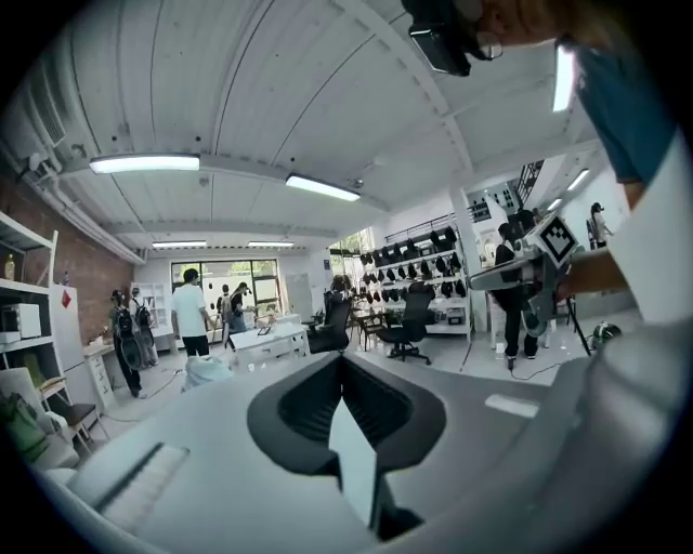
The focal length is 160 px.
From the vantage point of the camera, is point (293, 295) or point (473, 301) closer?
point (473, 301)

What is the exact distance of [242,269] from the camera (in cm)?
468.4

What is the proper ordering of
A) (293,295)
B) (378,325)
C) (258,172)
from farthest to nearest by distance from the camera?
1. (293,295)
2. (378,325)
3. (258,172)

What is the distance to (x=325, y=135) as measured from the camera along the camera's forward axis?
155.7cm

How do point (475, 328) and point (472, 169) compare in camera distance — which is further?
point (475, 328)

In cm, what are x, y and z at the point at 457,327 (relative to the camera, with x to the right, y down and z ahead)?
(189.1, 87.4, 233.4)

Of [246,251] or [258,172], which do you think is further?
[246,251]

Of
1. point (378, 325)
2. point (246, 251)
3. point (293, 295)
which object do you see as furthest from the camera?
point (293, 295)

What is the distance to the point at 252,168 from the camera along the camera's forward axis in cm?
167.5

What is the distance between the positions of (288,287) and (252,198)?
342.4 cm

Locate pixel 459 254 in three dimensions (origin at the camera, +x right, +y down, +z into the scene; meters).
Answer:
(1.792, -0.314, 2.213)

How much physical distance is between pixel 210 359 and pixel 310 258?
5320 mm

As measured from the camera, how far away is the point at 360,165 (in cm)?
217.5

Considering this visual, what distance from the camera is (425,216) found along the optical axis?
7.907 meters

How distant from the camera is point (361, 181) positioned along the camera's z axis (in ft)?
6.719

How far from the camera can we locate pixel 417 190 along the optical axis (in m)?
3.053

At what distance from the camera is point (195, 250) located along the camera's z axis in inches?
147.55

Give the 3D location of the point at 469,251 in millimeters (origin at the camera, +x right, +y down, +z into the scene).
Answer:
(2291, -430, 2541)

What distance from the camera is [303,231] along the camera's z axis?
4285 mm

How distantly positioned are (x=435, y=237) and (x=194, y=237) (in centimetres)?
510.8

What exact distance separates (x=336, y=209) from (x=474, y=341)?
374.6 centimetres

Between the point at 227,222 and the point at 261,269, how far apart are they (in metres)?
2.193

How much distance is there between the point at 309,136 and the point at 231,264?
4472mm
